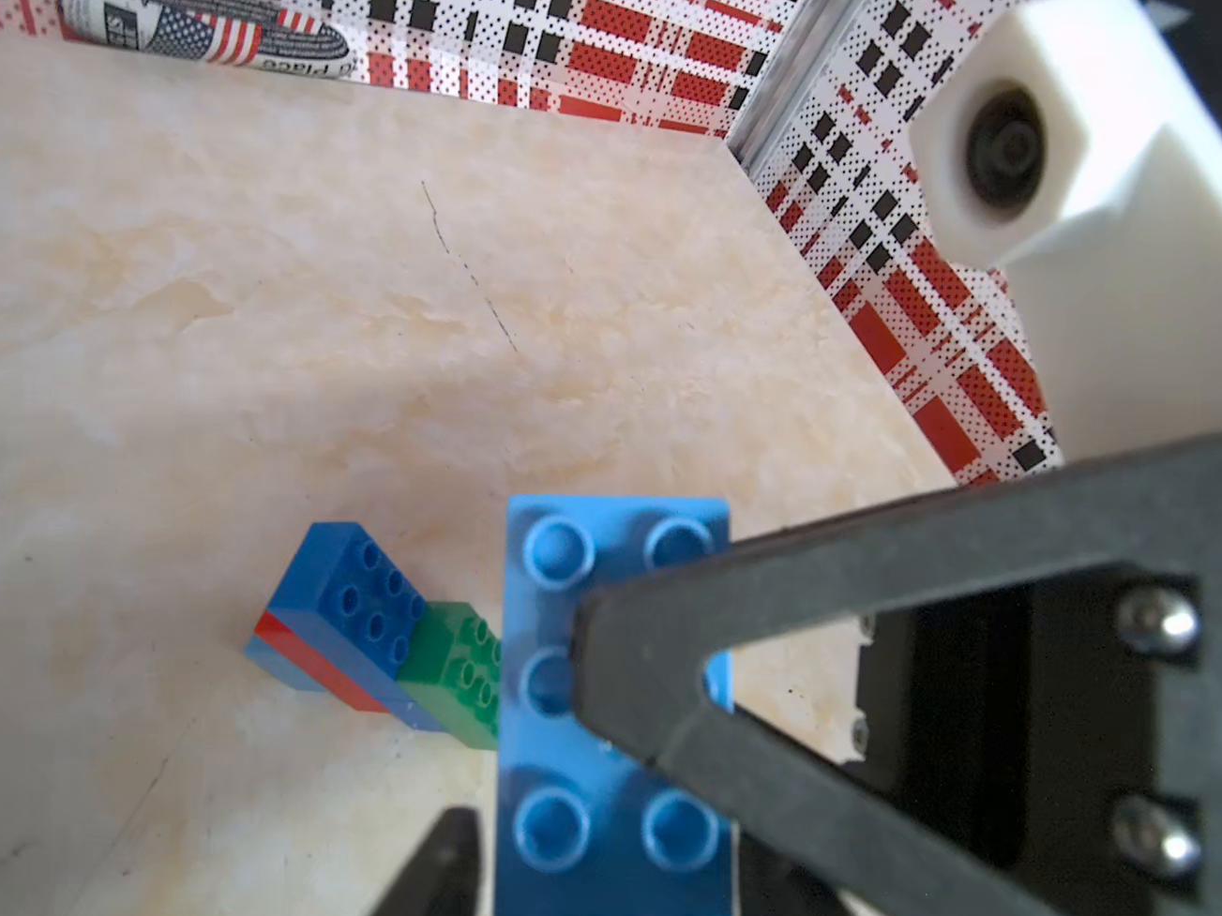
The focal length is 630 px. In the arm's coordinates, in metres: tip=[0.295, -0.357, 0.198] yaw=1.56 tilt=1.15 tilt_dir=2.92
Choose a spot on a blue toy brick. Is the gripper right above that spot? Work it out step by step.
Blue toy brick: at (379, 637)
Going straight down, the gripper lands at: (605, 837)
Gap right in the picture: about -0.030 m
Gap up in the picture: about 0.074 m
Picture right, in the arm's axes = (cos(yaw), sin(yaw)) = (cos(1.56), sin(1.56)) = (0.011, 1.000)
Picture up, in the arm's axes = (-sin(yaw), cos(yaw)) = (-1.000, 0.011)
Move = gap right * picture right + gap up * picture up = -0.030 * (0.011, 1.000) + 0.074 * (-1.000, 0.011) = (-0.074, -0.029) m
Goal = tip + move = (0.295, -0.357) + (-0.074, -0.029) = (0.221, -0.386) m
Distance to move = sqrt((-0.074)^2 + (-0.029)^2) = 0.079 m
Lined up (within 0.02 m)? 0.079 >= 0.02, so no
